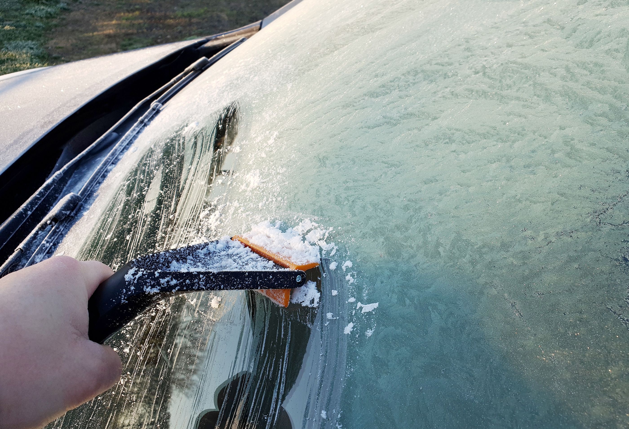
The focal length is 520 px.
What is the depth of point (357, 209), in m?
0.377
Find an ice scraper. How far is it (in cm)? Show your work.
Pixel: (190, 277)
Edge pixels: (90, 300), (314, 262)
Size in the image = sqrt((314 - 90)^2 + (300 - 262)^2) = 227 px
Physical size ≈ 14.8 cm
Depth = focal length * physical size / size in the image = 520 * 14.8 / 227 = 33.9 cm
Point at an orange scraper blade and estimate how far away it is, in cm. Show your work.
Pixel: (280, 261)
Edge pixels: (241, 235), (290, 298)
Size in the image = sqrt((290 - 241)^2 + (298 - 235)^2) = 80 px
Physical size ≈ 5.5 cm
Depth = focal length * physical size / size in the image = 520 * 5.5 / 80 = 35.8 cm
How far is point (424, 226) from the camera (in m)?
0.346
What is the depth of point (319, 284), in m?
0.359
